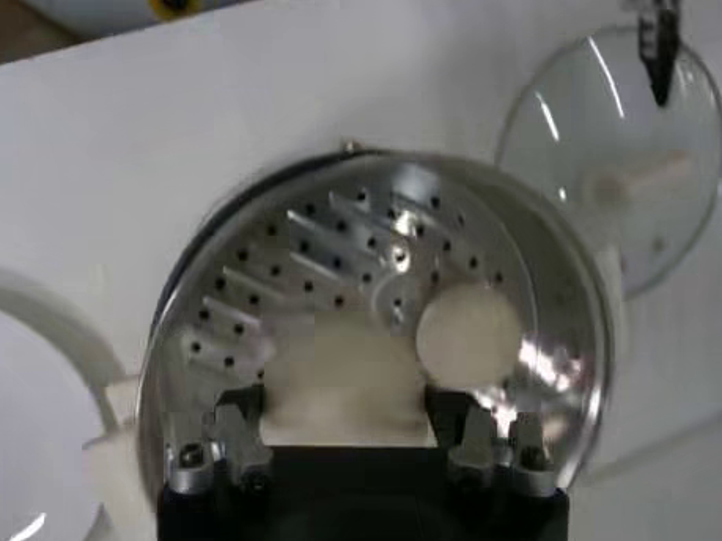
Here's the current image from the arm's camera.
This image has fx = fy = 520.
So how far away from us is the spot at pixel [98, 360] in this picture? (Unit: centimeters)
roughly 44.9cm
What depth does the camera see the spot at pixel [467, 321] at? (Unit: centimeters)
roughly 34.7cm
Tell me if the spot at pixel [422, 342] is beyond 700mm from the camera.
no
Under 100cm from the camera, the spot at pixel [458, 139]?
yes
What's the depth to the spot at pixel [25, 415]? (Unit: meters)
roughly 0.432m
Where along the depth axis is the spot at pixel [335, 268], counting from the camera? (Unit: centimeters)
roughly 34.9cm
